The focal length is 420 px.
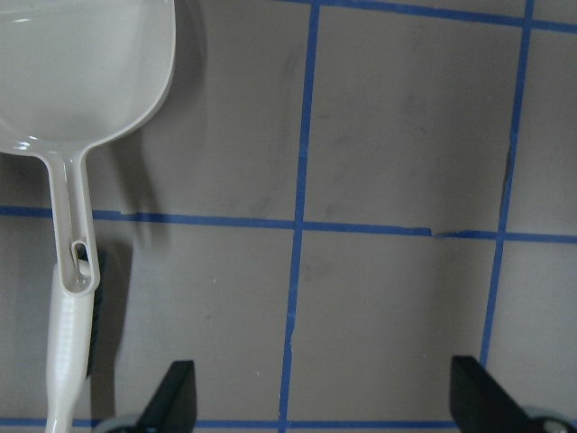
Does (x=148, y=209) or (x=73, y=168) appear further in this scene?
(x=148, y=209)

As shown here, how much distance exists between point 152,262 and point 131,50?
217 mm

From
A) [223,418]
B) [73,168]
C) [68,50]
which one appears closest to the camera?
[73,168]

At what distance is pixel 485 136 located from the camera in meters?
0.46

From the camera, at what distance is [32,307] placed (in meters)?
0.44

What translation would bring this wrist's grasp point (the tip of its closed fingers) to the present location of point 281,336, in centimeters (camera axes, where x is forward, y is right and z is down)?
(31.4, -2.1, 7.6)

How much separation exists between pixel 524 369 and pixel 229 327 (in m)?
0.36

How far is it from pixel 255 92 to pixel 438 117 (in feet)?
0.66

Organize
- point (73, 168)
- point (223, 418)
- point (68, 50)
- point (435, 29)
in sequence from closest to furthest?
point (73, 168)
point (68, 50)
point (435, 29)
point (223, 418)

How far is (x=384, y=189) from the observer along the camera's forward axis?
462mm

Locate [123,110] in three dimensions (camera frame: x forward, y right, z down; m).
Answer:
(0.423, -0.168, -0.109)

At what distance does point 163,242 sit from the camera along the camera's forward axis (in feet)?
1.47

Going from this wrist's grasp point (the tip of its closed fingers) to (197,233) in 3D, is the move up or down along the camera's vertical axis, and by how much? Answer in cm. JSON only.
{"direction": "up", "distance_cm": 4.1}

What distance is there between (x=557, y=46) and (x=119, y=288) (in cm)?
54.7

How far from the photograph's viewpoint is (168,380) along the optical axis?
12.8cm

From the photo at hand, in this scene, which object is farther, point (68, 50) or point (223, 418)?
point (223, 418)

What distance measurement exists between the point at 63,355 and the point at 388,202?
0.36 m

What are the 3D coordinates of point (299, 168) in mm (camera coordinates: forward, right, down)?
(451, 11, -54)

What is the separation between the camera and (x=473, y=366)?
134 mm

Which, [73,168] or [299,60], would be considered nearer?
[73,168]

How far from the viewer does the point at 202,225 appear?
45.0 centimetres

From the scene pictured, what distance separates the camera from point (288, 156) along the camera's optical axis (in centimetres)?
44.8

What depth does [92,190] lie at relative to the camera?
0.43 metres

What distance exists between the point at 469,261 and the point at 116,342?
1.336 feet

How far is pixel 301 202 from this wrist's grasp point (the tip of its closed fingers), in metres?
0.30

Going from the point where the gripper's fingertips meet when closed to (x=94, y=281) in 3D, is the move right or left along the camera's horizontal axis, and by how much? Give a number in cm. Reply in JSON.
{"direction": "left", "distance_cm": 17.7}

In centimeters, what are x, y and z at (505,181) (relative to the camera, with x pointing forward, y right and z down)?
(47.4, 24.5, -4.1)
